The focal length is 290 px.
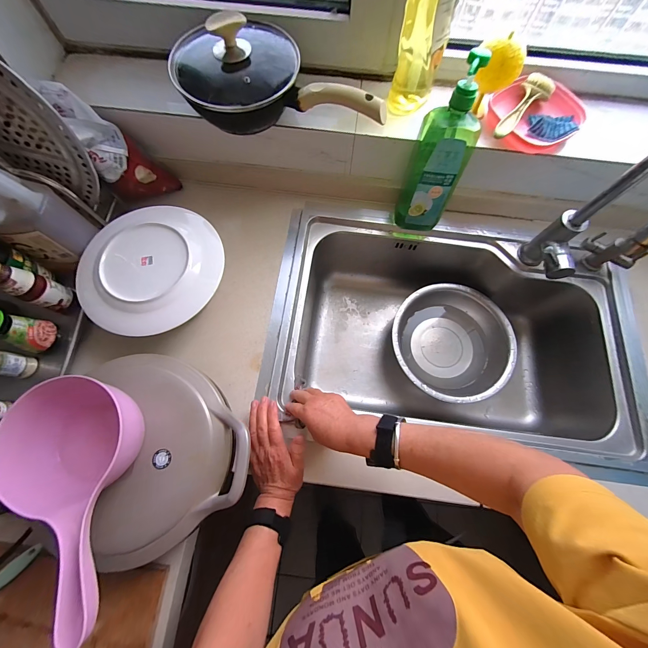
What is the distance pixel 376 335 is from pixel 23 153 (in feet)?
2.425

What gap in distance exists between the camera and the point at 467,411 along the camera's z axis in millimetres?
709

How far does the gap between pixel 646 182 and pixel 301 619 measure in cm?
81.8

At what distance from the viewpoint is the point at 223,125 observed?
49.0cm

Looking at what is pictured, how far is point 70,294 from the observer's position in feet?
1.721

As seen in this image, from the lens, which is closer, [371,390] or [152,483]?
[152,483]

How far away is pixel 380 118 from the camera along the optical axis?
1.435ft

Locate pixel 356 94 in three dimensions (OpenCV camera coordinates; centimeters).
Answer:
(4.8, -34.4, 43.2)

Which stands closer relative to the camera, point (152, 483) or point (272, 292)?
point (152, 483)

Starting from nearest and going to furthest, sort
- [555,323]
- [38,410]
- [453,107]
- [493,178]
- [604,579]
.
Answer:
[604,579], [38,410], [453,107], [493,178], [555,323]

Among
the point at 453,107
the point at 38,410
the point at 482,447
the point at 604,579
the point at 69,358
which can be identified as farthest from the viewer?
the point at 69,358

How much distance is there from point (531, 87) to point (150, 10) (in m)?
0.748

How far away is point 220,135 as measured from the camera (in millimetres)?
575

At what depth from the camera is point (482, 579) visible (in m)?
0.213

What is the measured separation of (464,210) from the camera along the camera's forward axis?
0.664 metres

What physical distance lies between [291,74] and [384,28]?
0.183 meters

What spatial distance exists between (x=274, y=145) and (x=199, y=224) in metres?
0.219

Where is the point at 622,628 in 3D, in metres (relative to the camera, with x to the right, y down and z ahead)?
(0.159, 0.162, 0.154)

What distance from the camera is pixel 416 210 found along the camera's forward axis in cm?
55.9

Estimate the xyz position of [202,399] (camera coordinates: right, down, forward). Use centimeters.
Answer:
(-18.1, 11.3, 43.1)

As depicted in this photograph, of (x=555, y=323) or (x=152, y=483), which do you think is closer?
(x=152, y=483)

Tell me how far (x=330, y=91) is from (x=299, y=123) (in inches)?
4.61

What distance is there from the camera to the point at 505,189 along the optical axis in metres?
0.595
